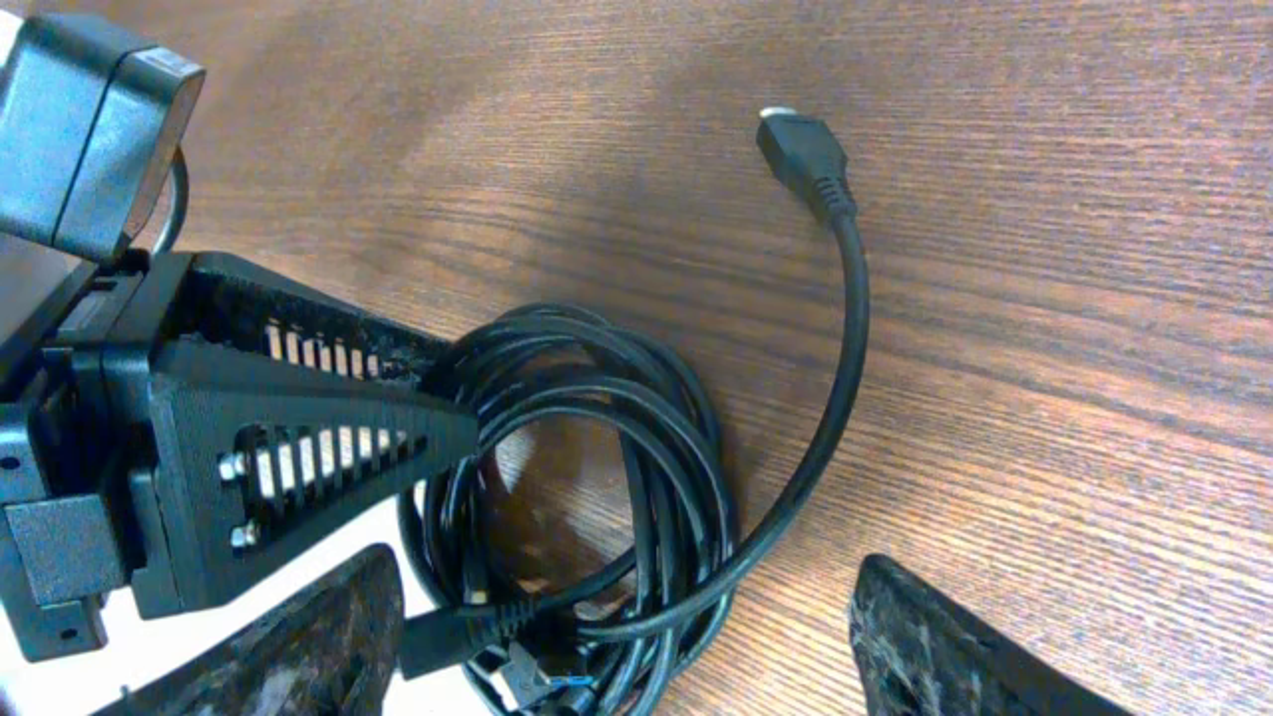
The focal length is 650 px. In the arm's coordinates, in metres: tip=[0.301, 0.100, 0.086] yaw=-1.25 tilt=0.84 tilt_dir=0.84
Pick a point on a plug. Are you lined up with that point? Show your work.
Plug: at (802, 150)
Spot straight below the gripper: (802, 569)
Gap right in the picture ≈ 0.009 m
Gap up in the picture ≈ 0.123 m
Picture right, in the arm's axes = (cos(yaw), sin(yaw)) = (cos(-1.25), sin(-1.25)) = (0.315, -0.949)
Picture up, in the arm's axes = (-sin(yaw), cos(yaw)) = (0.949, 0.315)
Move = gap right × picture right + gap up × picture up = 0.009 × (0.315, -0.949) + 0.123 × (0.949, 0.315) = (0.120, 0.030) m
Target = tip + move = (0.301, 0.100) + (0.120, 0.030) = (0.421, 0.130) m
Length of the move = √(0.120² + 0.030²) = 0.124 m
Lined up (within 0.02 m)? 0.124 ≥ 0.02, so no
